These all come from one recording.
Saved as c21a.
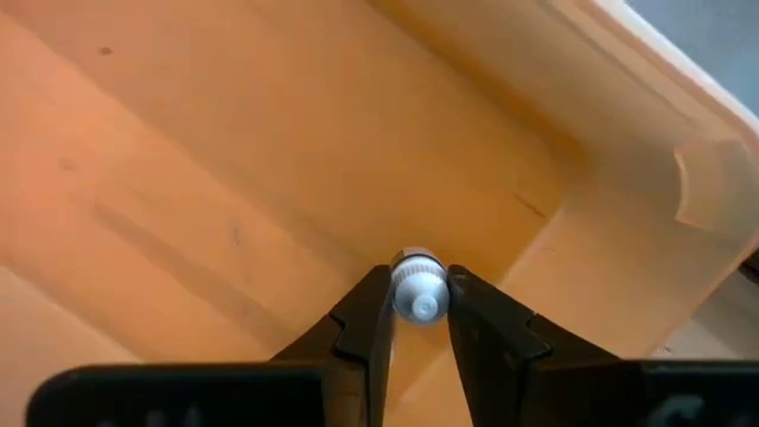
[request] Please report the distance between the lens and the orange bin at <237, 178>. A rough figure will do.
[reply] 15 cm
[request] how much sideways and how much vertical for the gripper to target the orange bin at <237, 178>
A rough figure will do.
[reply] left by 7 cm / up by 2 cm
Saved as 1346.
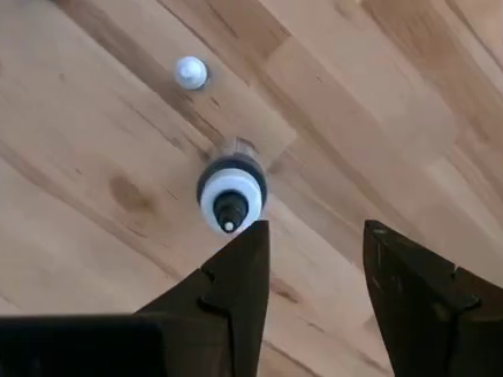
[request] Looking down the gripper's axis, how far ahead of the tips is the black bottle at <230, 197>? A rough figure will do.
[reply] 5 cm
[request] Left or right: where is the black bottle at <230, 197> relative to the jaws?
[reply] left
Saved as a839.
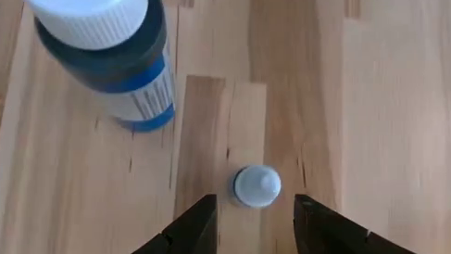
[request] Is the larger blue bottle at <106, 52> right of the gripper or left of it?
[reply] left
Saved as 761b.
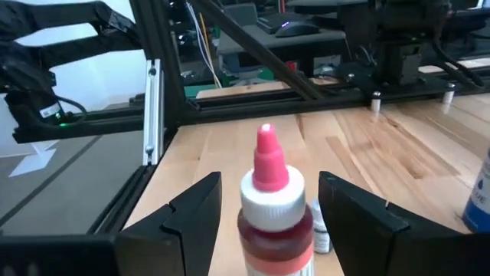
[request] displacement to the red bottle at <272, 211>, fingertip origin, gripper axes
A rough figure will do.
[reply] left by 0 cm / down by 0 cm / back by 2 cm
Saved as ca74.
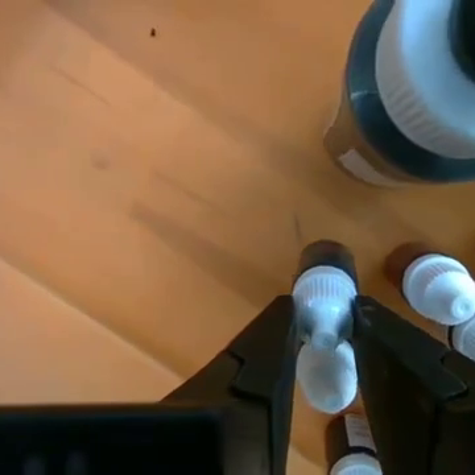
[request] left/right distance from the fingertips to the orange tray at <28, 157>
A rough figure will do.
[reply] left by 10 cm
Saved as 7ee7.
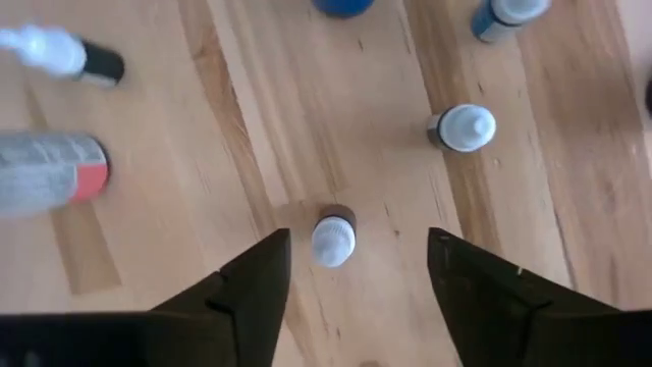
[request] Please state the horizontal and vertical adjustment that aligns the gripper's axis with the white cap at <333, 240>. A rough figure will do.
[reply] left by 1 cm / down by 1 cm
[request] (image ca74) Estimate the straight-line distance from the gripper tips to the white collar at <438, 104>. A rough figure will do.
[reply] 7 cm
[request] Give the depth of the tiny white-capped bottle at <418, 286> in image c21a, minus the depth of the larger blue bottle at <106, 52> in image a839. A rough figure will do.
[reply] 2 cm
